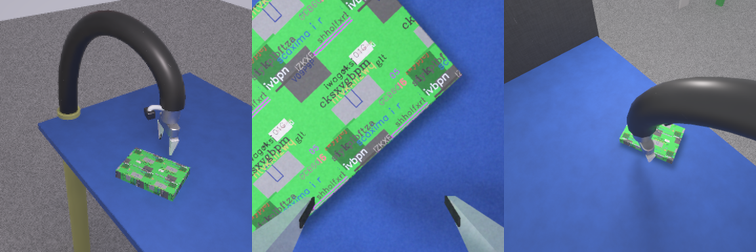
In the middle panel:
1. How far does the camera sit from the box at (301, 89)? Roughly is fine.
Estimated at 0.15 m.
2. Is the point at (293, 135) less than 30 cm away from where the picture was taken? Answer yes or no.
Yes
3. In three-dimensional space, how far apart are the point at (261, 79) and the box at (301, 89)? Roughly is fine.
approx 0.03 m
